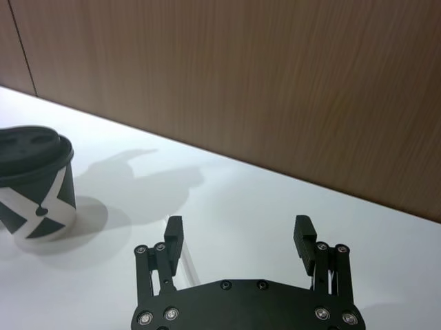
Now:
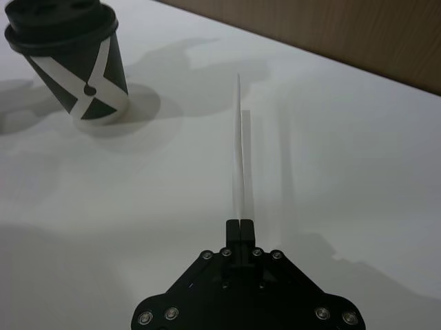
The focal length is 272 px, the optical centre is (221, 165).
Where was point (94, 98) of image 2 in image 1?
[45, 217]
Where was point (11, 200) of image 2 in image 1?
out of view
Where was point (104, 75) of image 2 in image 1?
[57, 197]
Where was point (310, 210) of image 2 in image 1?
hidden
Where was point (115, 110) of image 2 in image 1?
[63, 225]
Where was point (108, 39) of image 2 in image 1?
[64, 168]
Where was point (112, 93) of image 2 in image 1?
[62, 211]
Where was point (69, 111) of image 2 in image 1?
[12, 232]
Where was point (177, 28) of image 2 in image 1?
[118, 141]
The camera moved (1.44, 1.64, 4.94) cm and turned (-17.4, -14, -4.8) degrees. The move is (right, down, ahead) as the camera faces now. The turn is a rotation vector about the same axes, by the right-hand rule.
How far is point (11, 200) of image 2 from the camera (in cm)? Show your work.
Match in image 1: out of view, so can't triangulate
Depth by eye ≈ 23.5 cm
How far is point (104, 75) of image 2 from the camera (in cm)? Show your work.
Match in image 1: (57, 197)
Lens distortion: small
Without the rotation = (57, 197) rotated by (17.4, 14, 4.8) degrees = (137, 104)
Shift in x = 137 − 104 = 33 px
Pixels from centre = 137 − 221 = -84 px
Depth = (focal length × move right − pixels from centre × move ahead) / shift = (272 × 1.44 − (-84) × 4.94) / 33 = (391.68 − (-414.96)) / 33 = 806.64 / 33 = 24.4 cm
